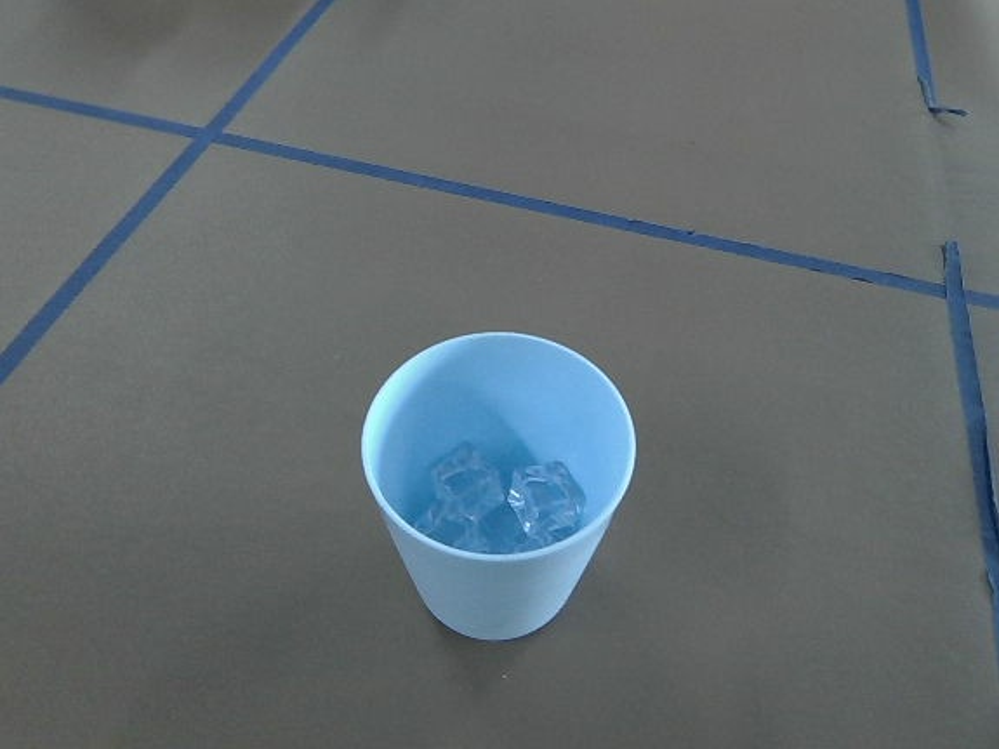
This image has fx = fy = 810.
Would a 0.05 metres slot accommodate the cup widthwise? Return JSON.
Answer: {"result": false}
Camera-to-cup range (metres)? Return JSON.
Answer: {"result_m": 0.266}
